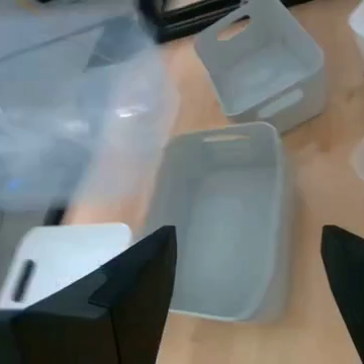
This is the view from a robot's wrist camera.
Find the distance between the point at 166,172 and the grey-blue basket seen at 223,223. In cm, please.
About 9.5 centimeters, straight-line.
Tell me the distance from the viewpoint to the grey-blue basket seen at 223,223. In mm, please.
I'd estimate 409 millimeters.
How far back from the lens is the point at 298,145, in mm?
The point at 298,145 sits about 414 millimeters away.
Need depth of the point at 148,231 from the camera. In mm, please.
Close to 360 millimeters.
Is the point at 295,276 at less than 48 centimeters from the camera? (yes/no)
Yes.
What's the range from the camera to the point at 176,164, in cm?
The depth is 40.2 centimeters.
